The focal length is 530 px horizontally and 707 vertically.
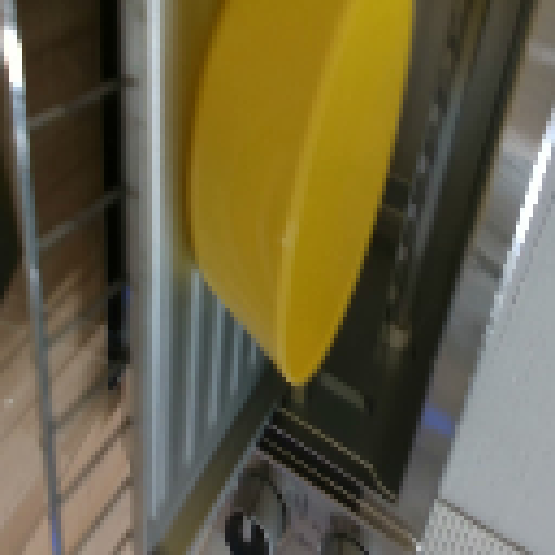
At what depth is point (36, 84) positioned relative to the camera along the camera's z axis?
0.24m

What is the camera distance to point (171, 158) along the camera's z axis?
0.558ft

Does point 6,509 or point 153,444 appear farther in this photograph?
point 6,509

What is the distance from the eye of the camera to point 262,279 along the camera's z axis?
174mm

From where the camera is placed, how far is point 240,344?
0.928 ft

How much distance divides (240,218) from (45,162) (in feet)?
0.47

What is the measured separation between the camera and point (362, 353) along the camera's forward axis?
376 mm

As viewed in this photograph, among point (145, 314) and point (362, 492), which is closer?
point (145, 314)

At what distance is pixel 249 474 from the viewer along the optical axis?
341 mm

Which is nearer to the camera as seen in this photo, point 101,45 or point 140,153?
point 140,153

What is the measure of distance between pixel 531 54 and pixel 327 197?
0.10m

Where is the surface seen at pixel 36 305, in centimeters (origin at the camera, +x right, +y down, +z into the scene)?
(-6.7, 0.6, 15.0)

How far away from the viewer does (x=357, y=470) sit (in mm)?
324

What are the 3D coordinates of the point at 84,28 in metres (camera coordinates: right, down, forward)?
(-0.091, -0.088, 0.255)

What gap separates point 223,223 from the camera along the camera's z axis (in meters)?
0.18

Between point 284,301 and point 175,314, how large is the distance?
5.3 centimetres

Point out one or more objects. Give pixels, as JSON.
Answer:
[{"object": "dish", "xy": [305, 175]}]

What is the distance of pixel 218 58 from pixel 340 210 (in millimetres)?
114
